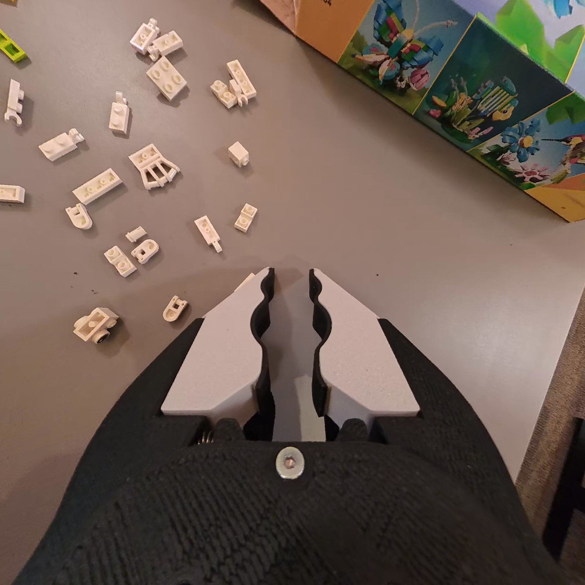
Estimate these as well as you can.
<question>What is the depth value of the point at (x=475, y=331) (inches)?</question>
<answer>The camera is 6.9 in from the point at (x=475, y=331).</answer>
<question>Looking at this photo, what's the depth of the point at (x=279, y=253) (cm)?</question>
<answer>The camera is 15.7 cm from the point at (x=279, y=253).</answer>
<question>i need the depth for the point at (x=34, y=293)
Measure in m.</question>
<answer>It's 0.131 m away.</answer>
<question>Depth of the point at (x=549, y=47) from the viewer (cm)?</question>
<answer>Maybe 13.0 cm.</answer>
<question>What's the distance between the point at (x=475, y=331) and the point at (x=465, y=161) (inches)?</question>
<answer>The distance is about 5.1 in.</answer>
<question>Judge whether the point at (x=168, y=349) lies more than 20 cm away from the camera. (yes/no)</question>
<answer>no</answer>
